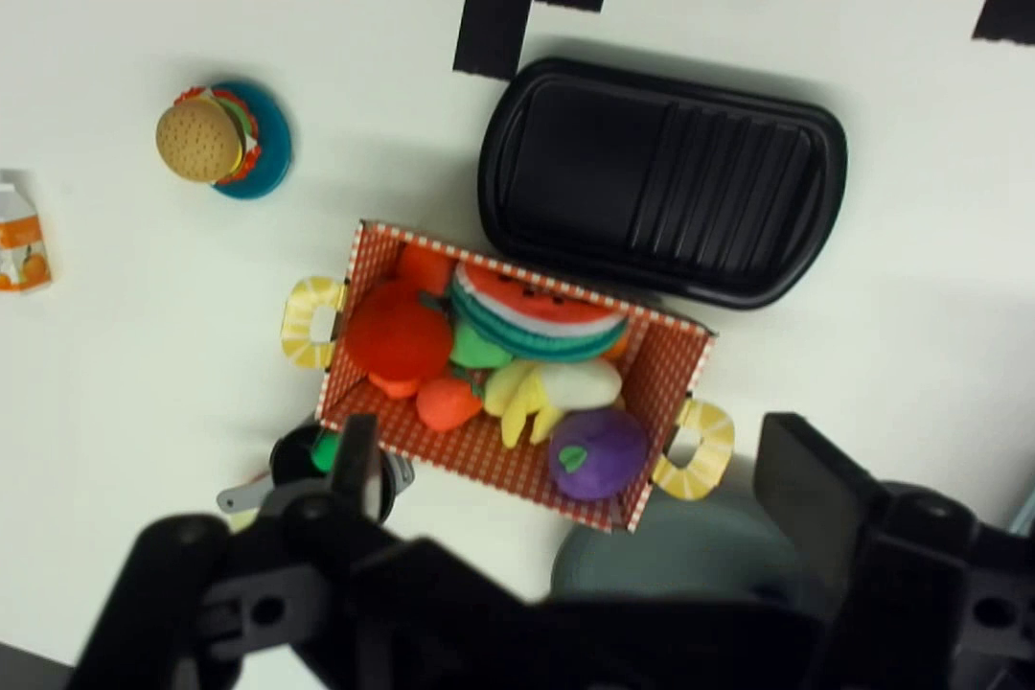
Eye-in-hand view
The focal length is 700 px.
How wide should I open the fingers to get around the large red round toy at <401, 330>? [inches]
Maybe 3.2 inches.
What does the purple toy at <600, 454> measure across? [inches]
Close to 3.0 inches.
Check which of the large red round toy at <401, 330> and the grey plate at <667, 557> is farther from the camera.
The grey plate is more distant.
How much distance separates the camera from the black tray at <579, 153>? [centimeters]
Its depth is about 55.2 centimeters.
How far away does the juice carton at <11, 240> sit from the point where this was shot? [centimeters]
Approximately 66.3 centimeters.
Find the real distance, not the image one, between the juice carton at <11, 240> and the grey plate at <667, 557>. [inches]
27.1 inches or so.
